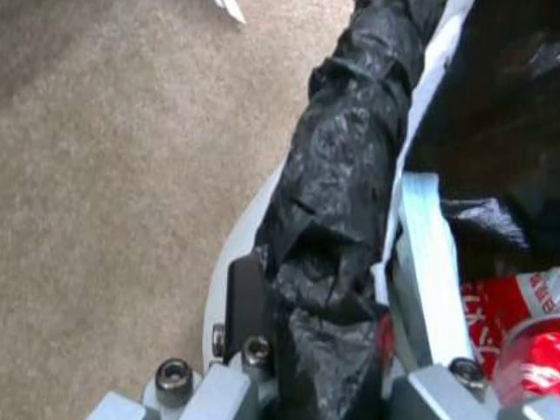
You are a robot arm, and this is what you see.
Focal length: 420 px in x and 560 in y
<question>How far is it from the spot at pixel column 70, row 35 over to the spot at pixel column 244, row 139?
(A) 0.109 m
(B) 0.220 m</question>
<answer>(B) 0.220 m</answer>
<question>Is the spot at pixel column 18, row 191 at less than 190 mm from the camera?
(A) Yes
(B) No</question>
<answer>(B) No</answer>
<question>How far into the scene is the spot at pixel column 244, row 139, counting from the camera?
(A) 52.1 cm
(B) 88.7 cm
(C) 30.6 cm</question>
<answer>(A) 52.1 cm</answer>
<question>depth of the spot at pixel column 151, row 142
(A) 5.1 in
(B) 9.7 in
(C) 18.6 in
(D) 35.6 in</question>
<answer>(C) 18.6 in</answer>
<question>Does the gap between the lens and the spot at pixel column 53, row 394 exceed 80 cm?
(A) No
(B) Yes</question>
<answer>(A) No</answer>
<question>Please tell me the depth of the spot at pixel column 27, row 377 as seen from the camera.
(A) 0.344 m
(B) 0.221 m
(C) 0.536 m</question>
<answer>(A) 0.344 m</answer>
